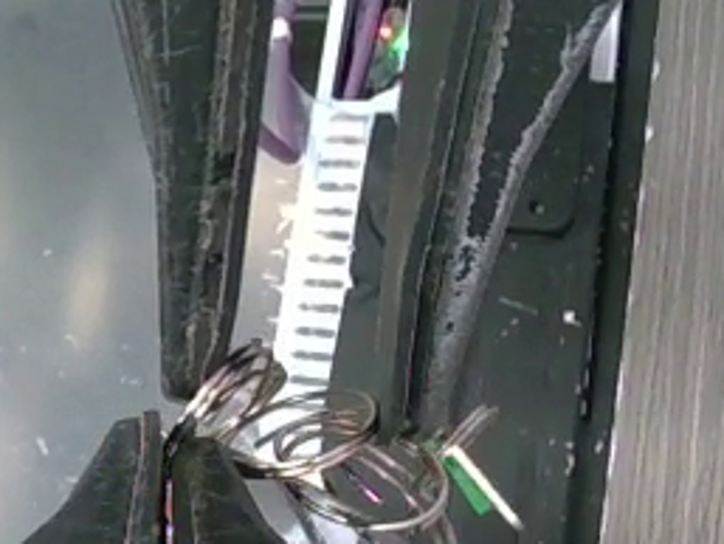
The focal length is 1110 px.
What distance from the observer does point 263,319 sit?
48.2cm

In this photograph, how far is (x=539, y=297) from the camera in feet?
1.516

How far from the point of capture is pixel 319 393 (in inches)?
18.23

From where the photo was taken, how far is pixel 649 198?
1.535ft

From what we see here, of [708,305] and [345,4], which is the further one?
[345,4]

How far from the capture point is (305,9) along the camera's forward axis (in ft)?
1.709

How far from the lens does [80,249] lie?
508mm

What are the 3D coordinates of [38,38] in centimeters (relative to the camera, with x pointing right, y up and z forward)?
(-16.4, 11.9, 54.8)

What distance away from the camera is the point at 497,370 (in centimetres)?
45.7

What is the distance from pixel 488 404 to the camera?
449 mm

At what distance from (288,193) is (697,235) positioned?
16.9 cm

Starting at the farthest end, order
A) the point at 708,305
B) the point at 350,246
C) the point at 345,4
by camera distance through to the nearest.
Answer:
the point at 345,4 > the point at 350,246 > the point at 708,305

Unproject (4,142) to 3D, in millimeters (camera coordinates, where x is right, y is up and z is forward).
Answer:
(-178, 65, 534)

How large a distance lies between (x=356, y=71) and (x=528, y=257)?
0.384 feet

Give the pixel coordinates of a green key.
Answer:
(483, 486)

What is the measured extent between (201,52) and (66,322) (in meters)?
0.404

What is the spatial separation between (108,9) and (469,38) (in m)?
0.454

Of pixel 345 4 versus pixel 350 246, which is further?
pixel 345 4
